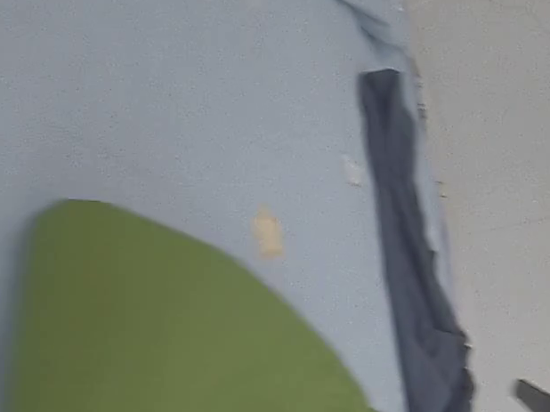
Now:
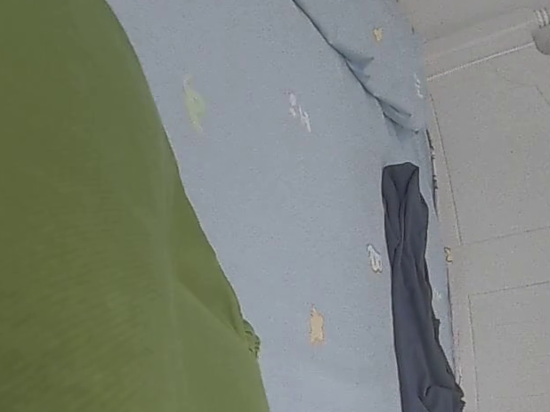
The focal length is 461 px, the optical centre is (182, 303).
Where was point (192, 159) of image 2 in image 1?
out of view
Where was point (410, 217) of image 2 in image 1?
[394, 132]
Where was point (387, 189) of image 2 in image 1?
[365, 98]
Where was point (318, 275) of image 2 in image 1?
[270, 168]
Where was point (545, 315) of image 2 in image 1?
out of view
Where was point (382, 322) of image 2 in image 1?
[366, 246]
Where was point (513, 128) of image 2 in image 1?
[506, 52]
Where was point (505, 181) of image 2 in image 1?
[501, 108]
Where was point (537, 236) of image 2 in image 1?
[541, 165]
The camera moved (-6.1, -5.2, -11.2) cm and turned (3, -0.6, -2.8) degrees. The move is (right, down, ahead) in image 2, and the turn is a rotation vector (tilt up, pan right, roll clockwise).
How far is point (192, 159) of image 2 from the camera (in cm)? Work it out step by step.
Match in image 1: out of view, so can't triangulate
Depth by eye ~ 32.1 cm
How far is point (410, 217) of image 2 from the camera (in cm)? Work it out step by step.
Match in image 1: (394, 132)
Lens distortion: too large to triangulate
Depth by eye ~ 67.8 cm
